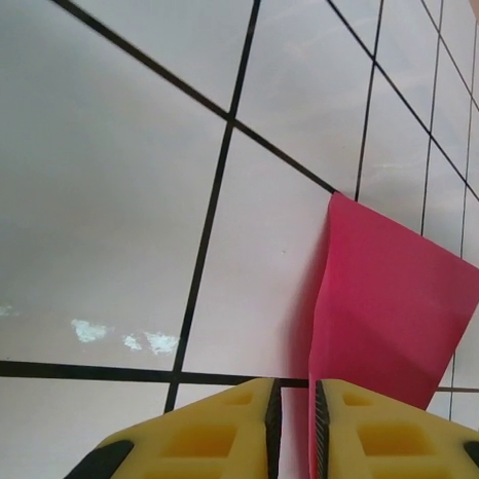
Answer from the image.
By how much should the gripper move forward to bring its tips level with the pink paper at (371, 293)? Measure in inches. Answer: 5.1 in.
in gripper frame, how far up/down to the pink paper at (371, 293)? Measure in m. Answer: Down 0.055 m.
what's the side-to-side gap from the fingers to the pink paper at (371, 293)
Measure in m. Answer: Right 0.043 m.
